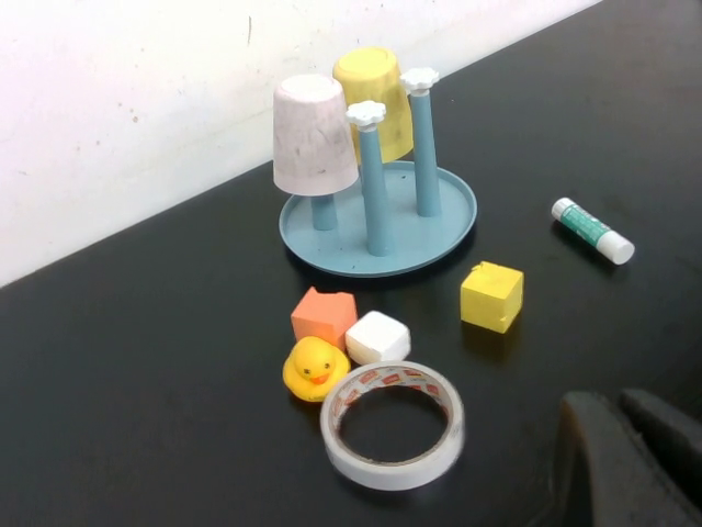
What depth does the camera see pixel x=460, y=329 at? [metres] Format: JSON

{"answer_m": 0.524}

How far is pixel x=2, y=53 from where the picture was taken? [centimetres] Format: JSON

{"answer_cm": 57.0}

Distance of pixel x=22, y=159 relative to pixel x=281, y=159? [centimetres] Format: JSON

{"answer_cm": 24.1}

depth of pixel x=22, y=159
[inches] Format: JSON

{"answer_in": 24.3}

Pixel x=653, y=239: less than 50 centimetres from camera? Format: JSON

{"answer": false}

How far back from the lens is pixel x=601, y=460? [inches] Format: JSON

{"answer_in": 3.5}

